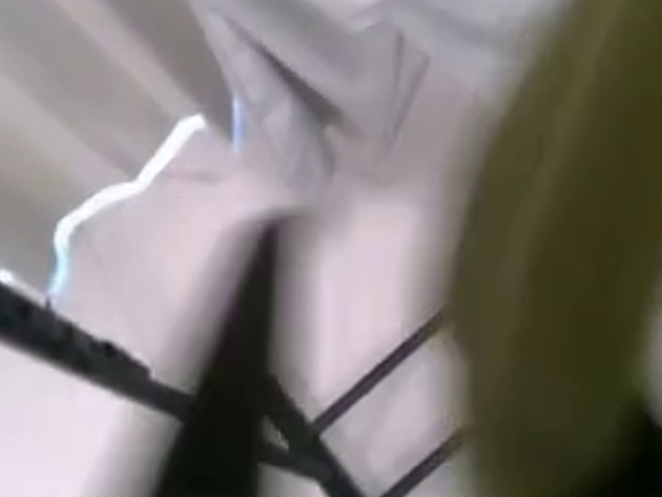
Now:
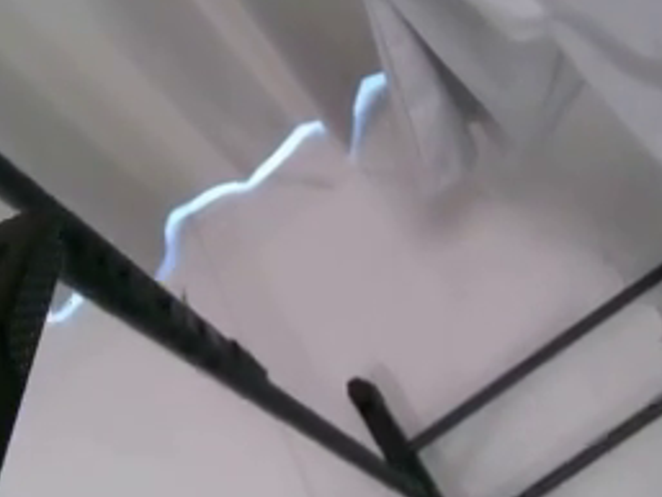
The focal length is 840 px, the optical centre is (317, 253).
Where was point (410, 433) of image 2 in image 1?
[312, 416]
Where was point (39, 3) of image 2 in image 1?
out of view
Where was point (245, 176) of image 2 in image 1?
[132, 177]
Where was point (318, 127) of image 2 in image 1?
[198, 122]
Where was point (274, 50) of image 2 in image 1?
[145, 48]
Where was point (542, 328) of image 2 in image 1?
[430, 301]
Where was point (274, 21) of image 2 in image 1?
[142, 20]
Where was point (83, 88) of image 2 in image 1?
out of view
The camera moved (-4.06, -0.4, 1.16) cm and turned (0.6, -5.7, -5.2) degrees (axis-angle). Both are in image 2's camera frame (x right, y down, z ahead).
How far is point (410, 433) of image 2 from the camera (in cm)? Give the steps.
In image 1: (312, 416)
Lens distortion: small
Corrected for the turn = (312, 416) rotated by (-0.6, 5.7, 5.2) degrees = (380, 428)
Disparity in x = 380 - 410 = -30 px
Pixels from centre = 380 - 317 = 63 px
Depth = (focal length · move right - pixels from centre · move ahead) / disparity = (840 · (-4.06) - 63 · 1.16) / (-30) = (-3410.4 - 73.08) / (-30) = -3483.48 / (-30) = 116.1 cm
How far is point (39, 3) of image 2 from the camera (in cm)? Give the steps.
In image 1: out of view, so can't triangulate
Depth by eye ≈ 110.2 cm
